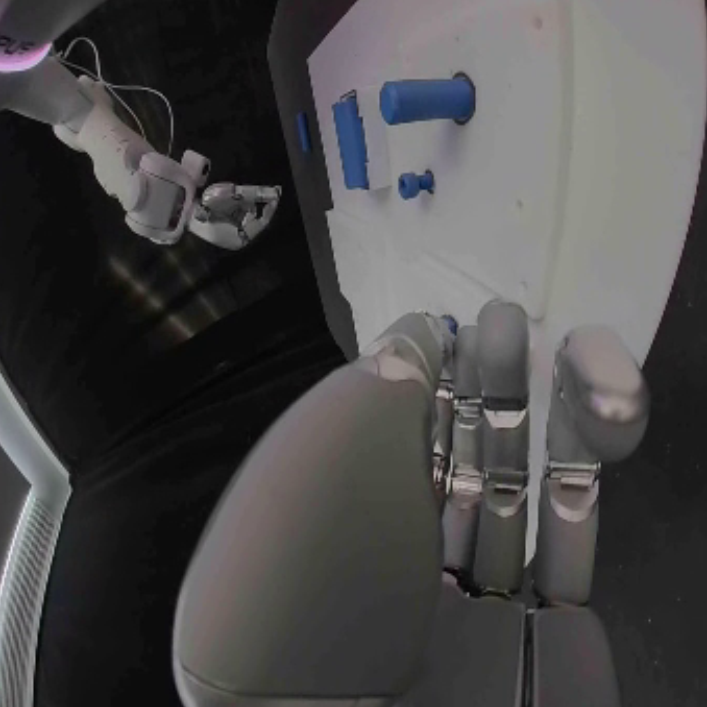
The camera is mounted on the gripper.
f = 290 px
<question>What's the distance to the spot at pixel column 159, row 270 from the camera position?</question>
<answer>Maybe 38.0 in.</answer>
<question>Distance of the spot at pixel column 286, row 384 from the lens?</question>
<answer>It's 44.0 in away.</answer>
<question>Camera-to-spot at pixel column 486, row 261 range?</question>
<answer>5.3 in from the camera.</answer>
<question>which is nearer, the spot at pixel column 464, row 115 or the spot at pixel column 284, row 382</question>
<answer>The closer one is the spot at pixel column 464, row 115.</answer>
<question>what is distance of the spot at pixel column 176, row 453 to the camera</question>
<answer>About 39.1 in from the camera.</answer>
<question>I'm checking: the spot at pixel column 238, row 411 further than 18 in from the camera?</question>
<answer>Yes.</answer>
<question>Based on this photo, what's the distance between the spot at pixel column 238, row 411 and the spot at pixel column 176, row 453?</question>
<answer>It comes to 11.9 in.</answer>
